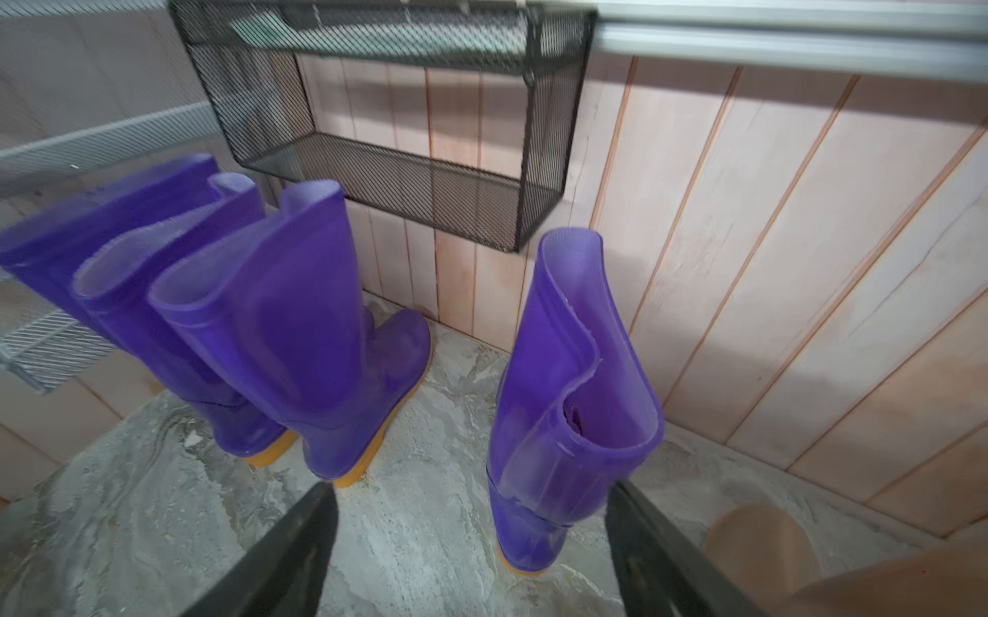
Tell me the sideways distance I'd have to cover to line up with the treaded orange sole at (262, 459). Report lengths in centimetres.
24 cm to the left

Left or right of the gripper: the purple boot at (557, 478)?
Right

How far must you still advance to be level with the purple boot at (557, 478), in centimetres?
About 5 cm

How far in front of the end effector tip, along its axis, is the treaded orange sole at (262, 459), in centimetres?
About 21 cm

